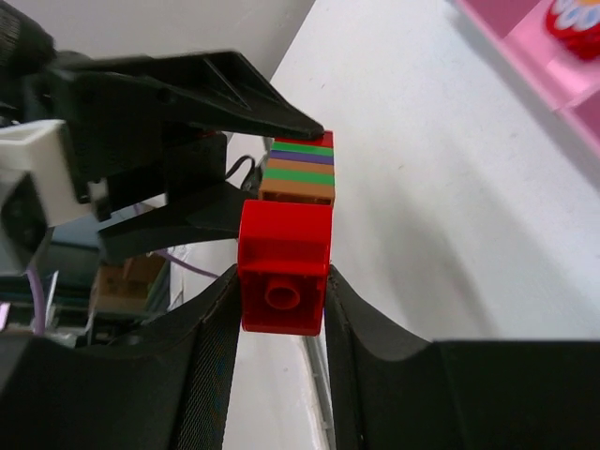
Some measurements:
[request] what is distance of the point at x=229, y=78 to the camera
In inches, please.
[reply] 8.8 inches
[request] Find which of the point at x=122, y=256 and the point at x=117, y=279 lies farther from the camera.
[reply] the point at x=117, y=279
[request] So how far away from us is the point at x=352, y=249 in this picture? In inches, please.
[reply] 17.5 inches
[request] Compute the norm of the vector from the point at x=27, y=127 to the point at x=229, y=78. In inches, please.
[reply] 4.3 inches
